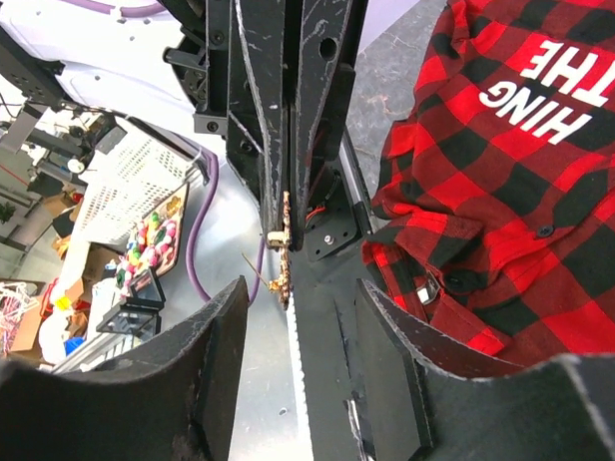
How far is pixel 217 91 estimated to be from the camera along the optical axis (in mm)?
202

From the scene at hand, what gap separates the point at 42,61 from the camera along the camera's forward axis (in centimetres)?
37.6

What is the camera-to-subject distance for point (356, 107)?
553 millimetres

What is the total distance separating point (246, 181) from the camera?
189 millimetres

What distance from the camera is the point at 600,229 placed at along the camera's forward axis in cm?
26.7

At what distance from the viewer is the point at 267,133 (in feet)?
0.49

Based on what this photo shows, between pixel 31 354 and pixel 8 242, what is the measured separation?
3101mm

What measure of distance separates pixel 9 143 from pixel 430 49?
0.74 m

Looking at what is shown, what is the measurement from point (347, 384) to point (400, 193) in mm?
192

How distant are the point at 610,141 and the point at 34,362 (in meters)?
3.43

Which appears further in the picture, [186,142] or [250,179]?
[186,142]

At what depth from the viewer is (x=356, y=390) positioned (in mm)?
343

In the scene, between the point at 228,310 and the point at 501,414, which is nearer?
the point at 501,414

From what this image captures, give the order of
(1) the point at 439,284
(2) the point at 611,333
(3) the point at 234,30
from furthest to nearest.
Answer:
(1) the point at 439,284 → (2) the point at 611,333 → (3) the point at 234,30

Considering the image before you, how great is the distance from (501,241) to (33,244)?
6.15m

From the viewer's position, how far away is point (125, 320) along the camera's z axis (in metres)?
0.63

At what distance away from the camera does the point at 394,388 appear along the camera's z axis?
3.35 inches

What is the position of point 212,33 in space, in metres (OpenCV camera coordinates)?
(-0.042, -0.087, 0.172)

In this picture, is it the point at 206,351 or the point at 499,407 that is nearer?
the point at 499,407

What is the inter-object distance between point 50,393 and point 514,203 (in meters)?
0.34

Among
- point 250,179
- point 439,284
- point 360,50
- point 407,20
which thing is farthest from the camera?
point 360,50

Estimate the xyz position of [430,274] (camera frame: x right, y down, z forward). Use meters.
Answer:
(0.104, 0.038, 0.329)

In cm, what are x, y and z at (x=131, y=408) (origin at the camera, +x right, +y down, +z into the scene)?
(-2.3, 2.3, 5.0)
